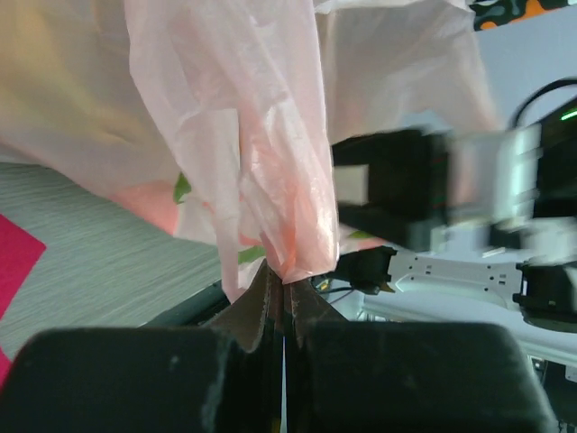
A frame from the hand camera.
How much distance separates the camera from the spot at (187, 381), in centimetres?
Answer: 3.1 centimetres
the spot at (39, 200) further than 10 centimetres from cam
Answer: yes
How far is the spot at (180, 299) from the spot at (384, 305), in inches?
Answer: 30.0 inches
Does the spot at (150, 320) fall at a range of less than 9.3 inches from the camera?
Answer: no
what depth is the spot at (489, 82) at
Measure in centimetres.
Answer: 75.3 centimetres
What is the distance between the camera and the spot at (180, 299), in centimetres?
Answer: 38.1 centimetres
